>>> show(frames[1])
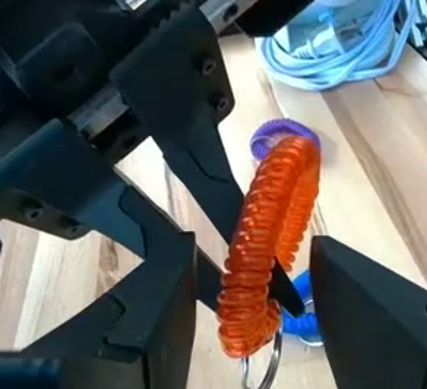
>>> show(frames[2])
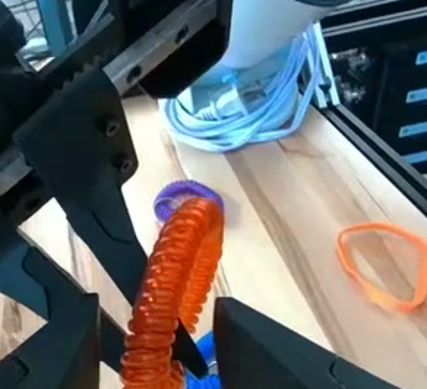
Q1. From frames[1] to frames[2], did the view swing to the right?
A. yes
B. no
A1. A

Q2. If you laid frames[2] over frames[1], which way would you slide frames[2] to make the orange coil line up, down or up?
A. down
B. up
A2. B

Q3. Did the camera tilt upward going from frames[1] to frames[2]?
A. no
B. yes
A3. B

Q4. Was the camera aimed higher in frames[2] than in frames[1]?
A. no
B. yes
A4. B

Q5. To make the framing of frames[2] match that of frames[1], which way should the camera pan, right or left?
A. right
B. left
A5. B

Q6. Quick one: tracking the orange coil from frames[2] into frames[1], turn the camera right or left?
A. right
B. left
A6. A

